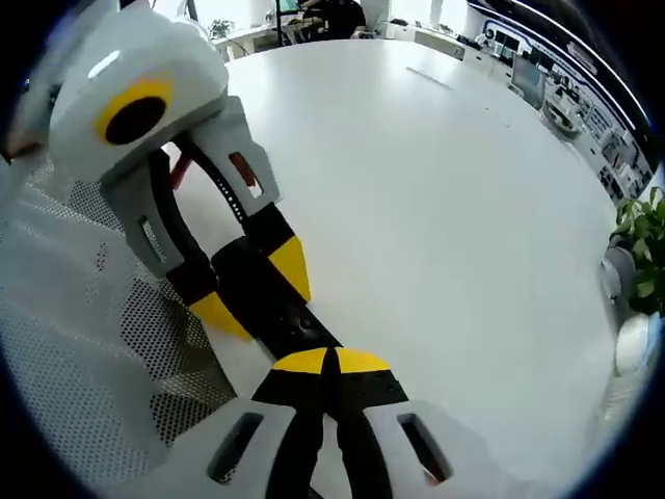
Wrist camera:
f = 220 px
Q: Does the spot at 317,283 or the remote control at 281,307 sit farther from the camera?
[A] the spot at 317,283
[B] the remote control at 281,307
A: [A] the spot at 317,283
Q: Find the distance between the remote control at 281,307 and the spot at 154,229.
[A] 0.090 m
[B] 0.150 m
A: [A] 0.090 m
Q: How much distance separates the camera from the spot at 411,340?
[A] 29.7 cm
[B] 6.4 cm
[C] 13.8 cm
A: [C] 13.8 cm
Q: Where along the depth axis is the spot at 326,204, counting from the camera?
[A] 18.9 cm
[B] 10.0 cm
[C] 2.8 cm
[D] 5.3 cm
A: [A] 18.9 cm
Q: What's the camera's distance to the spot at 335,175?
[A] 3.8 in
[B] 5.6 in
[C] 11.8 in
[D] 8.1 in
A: [D] 8.1 in
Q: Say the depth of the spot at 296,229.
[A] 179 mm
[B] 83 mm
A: [A] 179 mm
